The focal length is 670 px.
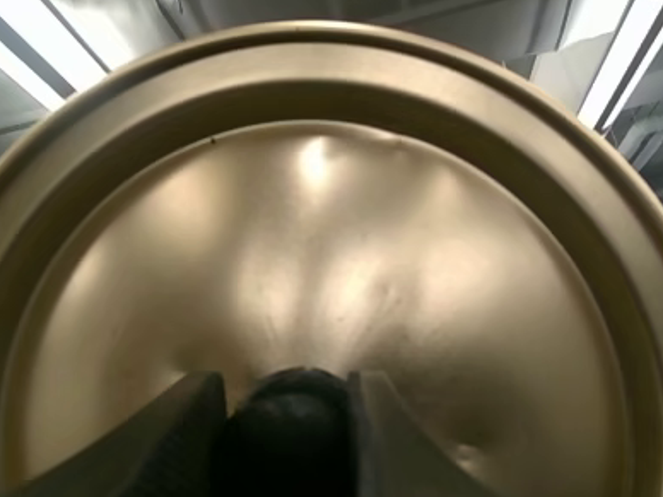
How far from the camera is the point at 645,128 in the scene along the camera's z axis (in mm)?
4049

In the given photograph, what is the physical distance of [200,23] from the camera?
2073 mm

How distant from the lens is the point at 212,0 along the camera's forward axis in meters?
1.993

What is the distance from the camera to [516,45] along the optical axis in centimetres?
252.2

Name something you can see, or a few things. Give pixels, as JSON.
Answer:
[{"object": "gold lid", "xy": [313, 320]}]

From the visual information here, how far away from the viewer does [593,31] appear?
8.282 feet
